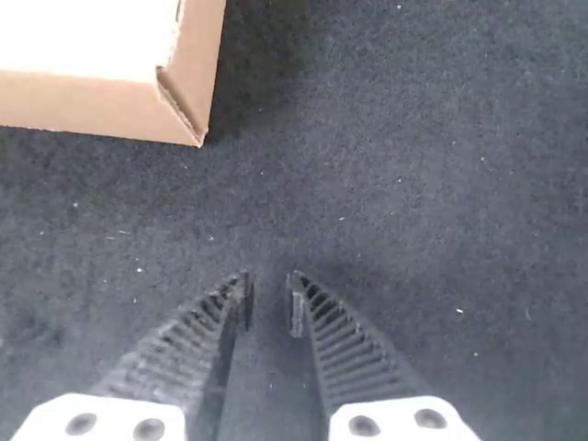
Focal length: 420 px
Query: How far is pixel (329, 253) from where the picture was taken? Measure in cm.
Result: Maybe 15.9cm.
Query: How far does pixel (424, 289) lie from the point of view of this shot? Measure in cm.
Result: I'd estimate 15.8cm.
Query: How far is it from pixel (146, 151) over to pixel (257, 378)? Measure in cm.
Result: Close to 9.7cm.
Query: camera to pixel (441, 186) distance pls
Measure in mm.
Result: Close to 161mm.
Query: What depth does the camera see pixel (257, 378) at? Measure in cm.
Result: Its depth is about 15.7cm.
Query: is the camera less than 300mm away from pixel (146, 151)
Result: Yes
